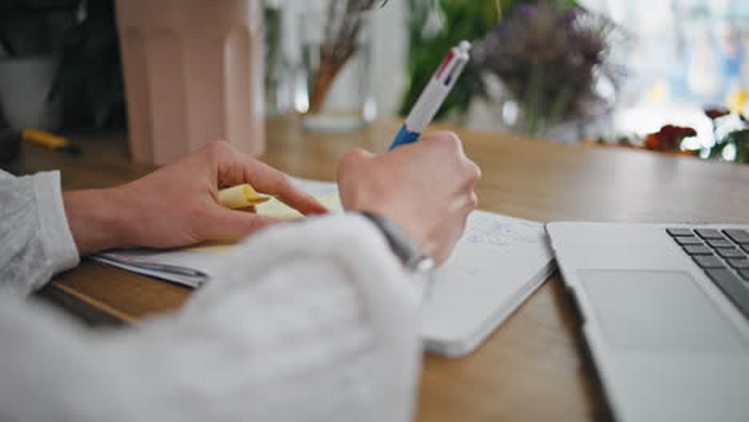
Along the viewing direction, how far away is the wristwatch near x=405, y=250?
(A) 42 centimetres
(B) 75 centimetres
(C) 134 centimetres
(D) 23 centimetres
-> A
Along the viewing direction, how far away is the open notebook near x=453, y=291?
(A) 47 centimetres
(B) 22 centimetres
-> A
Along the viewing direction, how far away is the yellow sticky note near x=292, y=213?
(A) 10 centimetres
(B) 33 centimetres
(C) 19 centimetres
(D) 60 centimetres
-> D
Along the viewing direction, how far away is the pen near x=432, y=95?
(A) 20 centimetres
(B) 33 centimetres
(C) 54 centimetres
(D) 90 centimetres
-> C
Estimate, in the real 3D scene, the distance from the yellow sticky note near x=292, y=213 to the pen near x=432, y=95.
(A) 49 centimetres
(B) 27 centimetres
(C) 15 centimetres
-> C
